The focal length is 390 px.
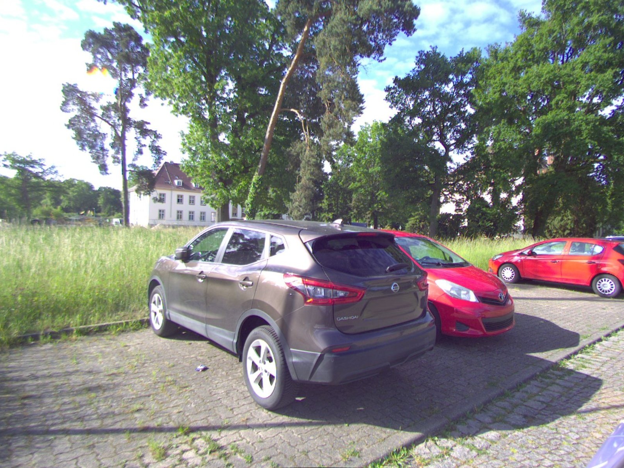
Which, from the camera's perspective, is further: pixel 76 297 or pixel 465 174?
pixel 465 174

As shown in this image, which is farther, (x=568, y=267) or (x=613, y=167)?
(x=613, y=167)

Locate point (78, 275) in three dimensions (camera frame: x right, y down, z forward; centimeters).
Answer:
(-407, 70, 689)

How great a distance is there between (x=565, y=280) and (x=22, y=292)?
1231 cm

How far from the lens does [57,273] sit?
19.9ft

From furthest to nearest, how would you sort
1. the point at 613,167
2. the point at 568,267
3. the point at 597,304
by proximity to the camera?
1. the point at 613,167
2. the point at 568,267
3. the point at 597,304

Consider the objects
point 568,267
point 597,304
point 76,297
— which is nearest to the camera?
point 76,297

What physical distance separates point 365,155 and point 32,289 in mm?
55718

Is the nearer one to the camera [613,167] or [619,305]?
[619,305]

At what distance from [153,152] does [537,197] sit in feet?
129

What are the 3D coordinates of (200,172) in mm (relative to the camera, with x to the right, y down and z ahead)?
(-8775, -4637, 30715)

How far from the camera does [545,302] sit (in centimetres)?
847

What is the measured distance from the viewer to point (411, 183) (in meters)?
35.3

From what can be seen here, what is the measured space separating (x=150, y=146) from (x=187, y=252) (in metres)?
41.6

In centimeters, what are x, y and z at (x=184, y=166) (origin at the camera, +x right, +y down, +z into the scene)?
(-1025, -519, 3135)

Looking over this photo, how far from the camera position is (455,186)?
3892 cm

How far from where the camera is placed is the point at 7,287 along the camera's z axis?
596 centimetres

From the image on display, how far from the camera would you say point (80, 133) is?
40475 millimetres

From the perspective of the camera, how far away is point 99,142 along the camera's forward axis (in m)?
41.7

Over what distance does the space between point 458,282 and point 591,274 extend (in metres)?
7.44

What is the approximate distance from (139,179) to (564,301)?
134ft

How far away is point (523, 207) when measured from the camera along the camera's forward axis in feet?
125

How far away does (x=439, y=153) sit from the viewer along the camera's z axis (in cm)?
3258
